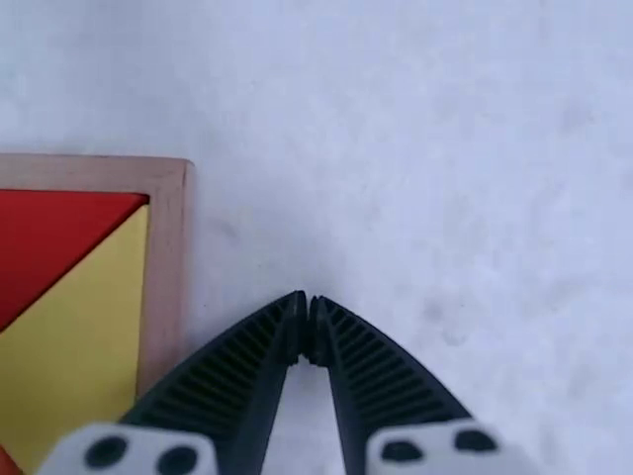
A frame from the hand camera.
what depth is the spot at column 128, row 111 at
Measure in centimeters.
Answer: 12.6 cm.
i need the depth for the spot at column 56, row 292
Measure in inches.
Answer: 4.6 in.
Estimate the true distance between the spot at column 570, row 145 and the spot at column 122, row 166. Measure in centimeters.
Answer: 12.4 cm.
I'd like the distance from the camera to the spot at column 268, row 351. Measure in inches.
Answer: 4.0 in.
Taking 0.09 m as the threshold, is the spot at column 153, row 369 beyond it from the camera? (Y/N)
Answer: Y.
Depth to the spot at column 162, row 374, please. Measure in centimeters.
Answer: 11.8 cm.
